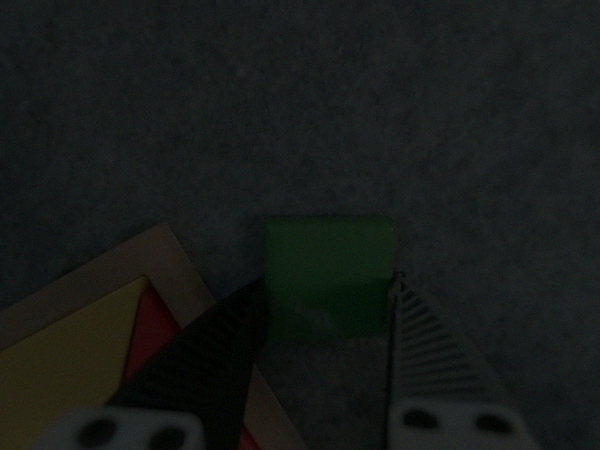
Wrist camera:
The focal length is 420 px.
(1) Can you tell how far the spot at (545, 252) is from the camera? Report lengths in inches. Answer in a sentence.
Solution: In camera coordinates, the spot at (545, 252) has a depth of 4.8 in.
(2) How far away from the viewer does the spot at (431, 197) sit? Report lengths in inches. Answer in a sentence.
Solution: The spot at (431, 197) lies at roughly 4.7 in from the camera.
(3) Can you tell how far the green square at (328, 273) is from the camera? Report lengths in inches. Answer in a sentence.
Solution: In this image, the depth of the green square at (328, 273) is roughly 4.5 in.
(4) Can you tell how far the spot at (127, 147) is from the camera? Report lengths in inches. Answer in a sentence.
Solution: Measured from the camera, the spot at (127, 147) is 4.7 in away.
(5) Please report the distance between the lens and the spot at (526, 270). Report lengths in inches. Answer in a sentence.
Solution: The image puts the spot at (526, 270) at a depth of 4.8 in.
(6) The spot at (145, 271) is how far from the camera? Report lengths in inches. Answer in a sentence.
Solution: In this image, the depth of the spot at (145, 271) is roughly 4.7 in.
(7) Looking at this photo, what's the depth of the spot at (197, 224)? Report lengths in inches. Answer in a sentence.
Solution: From the viewpoint of this photo, the spot at (197, 224) is 4.9 in away.
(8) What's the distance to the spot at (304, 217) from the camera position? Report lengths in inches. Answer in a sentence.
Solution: The spot at (304, 217) sits 4.6 in from the camera.
